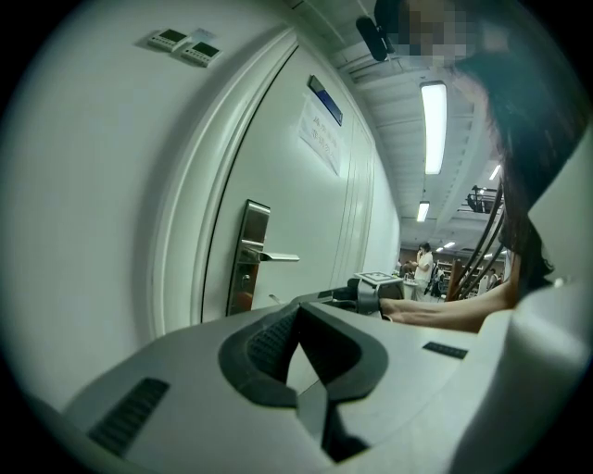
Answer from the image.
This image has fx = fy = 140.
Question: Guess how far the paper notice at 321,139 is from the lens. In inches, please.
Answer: 19.8 in

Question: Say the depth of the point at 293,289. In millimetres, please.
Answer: 487 mm

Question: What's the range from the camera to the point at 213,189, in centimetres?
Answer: 27.0 cm

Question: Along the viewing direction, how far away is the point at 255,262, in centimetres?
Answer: 35.9 cm

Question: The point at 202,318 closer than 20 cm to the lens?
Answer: No

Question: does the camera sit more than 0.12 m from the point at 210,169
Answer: Yes

